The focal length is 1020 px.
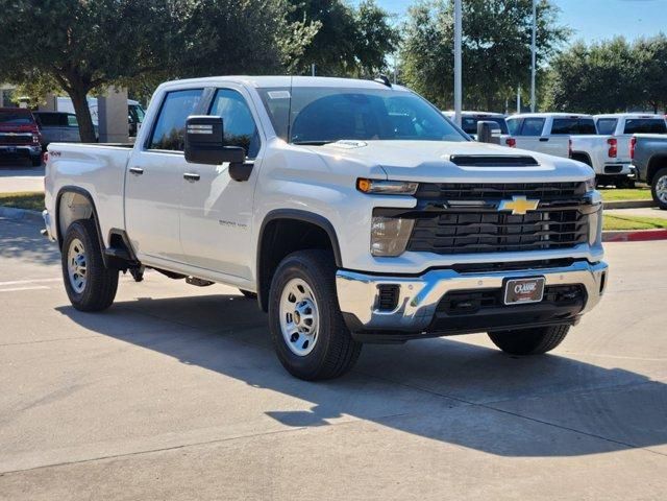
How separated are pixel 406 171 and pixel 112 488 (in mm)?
2555

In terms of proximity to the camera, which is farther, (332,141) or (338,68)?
(338,68)

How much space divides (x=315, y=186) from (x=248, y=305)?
3614 mm

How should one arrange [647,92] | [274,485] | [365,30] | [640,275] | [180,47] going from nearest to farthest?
1. [274,485]
2. [640,275]
3. [180,47]
4. [365,30]
5. [647,92]

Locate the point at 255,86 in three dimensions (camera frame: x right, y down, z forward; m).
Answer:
(-0.58, -1.23, 7.65)

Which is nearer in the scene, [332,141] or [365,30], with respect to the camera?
[332,141]

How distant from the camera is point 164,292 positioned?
10.8 meters

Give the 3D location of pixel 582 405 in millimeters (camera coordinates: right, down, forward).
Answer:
(1520, 946, 6238)

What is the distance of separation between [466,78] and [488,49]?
164 centimetres

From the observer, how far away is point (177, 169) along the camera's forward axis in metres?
8.06

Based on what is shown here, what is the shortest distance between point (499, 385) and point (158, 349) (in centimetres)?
273

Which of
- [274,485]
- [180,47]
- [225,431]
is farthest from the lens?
[180,47]

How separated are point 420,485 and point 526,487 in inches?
19.5

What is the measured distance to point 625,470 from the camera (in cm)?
504

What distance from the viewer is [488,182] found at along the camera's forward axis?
628cm

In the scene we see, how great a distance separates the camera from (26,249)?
45.7 feet

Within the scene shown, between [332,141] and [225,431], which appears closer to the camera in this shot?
[225,431]

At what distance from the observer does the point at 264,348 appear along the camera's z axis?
7.97m

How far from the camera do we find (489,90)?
4778cm

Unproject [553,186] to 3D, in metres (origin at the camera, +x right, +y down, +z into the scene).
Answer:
(1.43, -0.42, 6.61)

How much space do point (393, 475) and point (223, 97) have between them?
12.9 ft

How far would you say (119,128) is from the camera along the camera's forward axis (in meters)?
46.2

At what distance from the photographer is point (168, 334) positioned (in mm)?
8523
